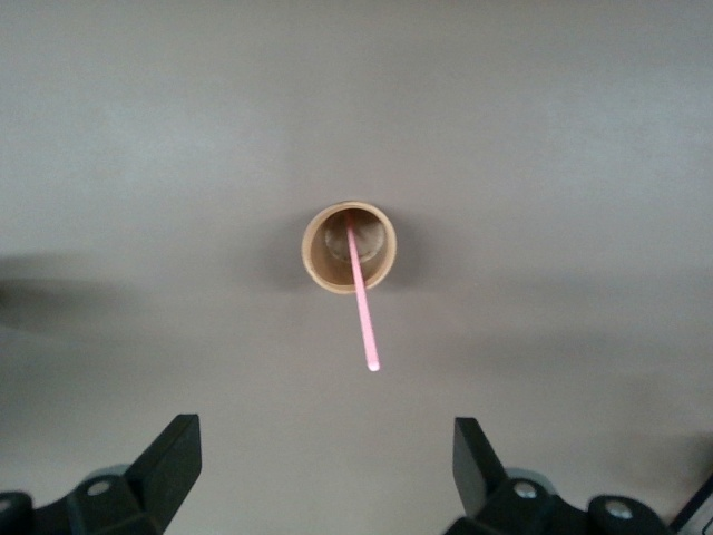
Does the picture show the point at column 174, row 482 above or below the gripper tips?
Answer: below
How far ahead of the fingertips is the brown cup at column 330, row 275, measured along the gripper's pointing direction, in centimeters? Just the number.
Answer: 24.5
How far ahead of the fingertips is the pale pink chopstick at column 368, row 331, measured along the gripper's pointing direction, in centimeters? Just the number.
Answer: 15.6
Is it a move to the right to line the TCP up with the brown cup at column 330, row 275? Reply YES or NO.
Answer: NO
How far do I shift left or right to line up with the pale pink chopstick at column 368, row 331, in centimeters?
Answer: right: 1.9
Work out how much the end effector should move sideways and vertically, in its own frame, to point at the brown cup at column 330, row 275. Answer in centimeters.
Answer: left: 1.4 and up: 2.5
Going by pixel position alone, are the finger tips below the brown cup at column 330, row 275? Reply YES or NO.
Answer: YES
